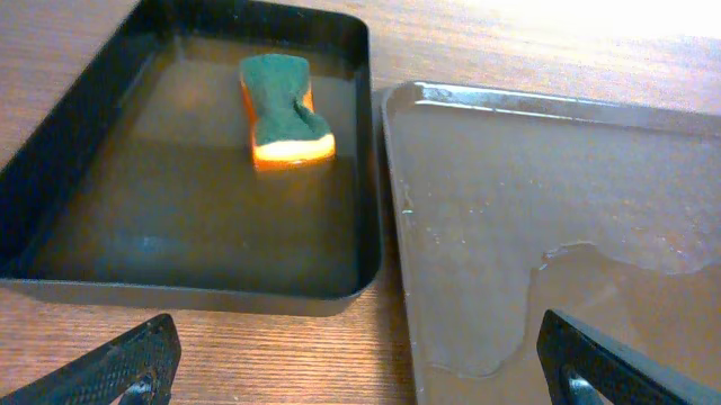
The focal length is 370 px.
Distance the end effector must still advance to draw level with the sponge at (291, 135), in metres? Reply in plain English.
In the gripper's forward direction, the gap from the tips to the sponge at (291, 135) measures 0.167 m.
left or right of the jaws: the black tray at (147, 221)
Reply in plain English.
Measured against the claw, the black tray at (147, 221) lies left.
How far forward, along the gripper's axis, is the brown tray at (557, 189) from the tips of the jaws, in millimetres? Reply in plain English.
For the fingertips to be even with the brown tray at (557, 189), the arm must advance 197 mm.
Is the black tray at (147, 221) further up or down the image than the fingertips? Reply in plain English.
The black tray at (147, 221) is further up in the image.
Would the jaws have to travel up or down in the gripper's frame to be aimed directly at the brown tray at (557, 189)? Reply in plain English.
In the end effector's frame, the vertical direction toward the brown tray at (557, 189) is down.
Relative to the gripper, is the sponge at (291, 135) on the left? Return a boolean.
true
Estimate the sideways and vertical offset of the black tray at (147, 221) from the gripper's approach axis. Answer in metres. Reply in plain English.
In the gripper's frame, pointing the fingers straight at the black tray at (147, 221) calls for a shift of 0.127 m to the left and 0.032 m down.
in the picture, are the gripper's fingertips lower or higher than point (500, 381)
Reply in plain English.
The gripper's fingertips are higher in the picture.
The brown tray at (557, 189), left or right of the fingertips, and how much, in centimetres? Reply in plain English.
The left/right gap between the gripper fingers and the brown tray at (557, 189) measures 15.8 cm to the right.
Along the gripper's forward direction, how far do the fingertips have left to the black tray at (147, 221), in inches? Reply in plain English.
Counting only the direction the gripper points, the black tray at (147, 221) is ahead of the jaw tips by 4.7 in.
